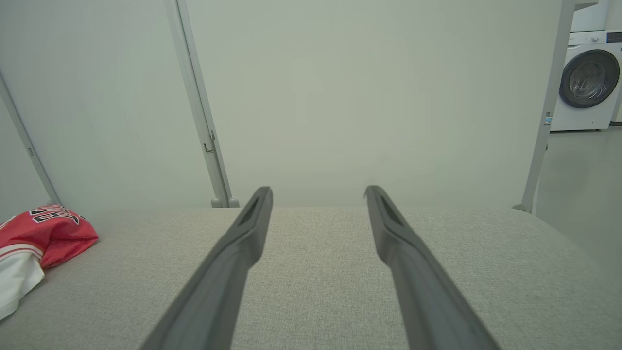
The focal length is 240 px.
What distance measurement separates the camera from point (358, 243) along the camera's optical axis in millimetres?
351

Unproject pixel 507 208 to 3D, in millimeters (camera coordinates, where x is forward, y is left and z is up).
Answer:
(407, -339, -61)

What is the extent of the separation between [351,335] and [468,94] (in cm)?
58.8

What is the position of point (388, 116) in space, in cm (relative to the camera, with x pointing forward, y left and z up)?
(63.5, -20.5, 15.1)

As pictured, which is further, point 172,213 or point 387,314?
point 172,213

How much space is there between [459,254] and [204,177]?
30.91 inches

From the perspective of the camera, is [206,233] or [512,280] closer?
[512,280]

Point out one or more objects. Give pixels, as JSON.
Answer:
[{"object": "washing machine", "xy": [585, 80]}]

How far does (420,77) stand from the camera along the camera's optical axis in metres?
0.58

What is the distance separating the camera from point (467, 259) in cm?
30.1

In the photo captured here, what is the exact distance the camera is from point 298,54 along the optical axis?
0.64m

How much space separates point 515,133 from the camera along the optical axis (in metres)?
0.57

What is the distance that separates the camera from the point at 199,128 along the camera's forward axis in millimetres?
782

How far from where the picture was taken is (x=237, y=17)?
64.5 centimetres

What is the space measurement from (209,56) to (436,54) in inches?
24.11

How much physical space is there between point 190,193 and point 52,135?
0.62m

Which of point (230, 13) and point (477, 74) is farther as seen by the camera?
point (230, 13)

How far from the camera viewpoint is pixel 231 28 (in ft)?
2.16
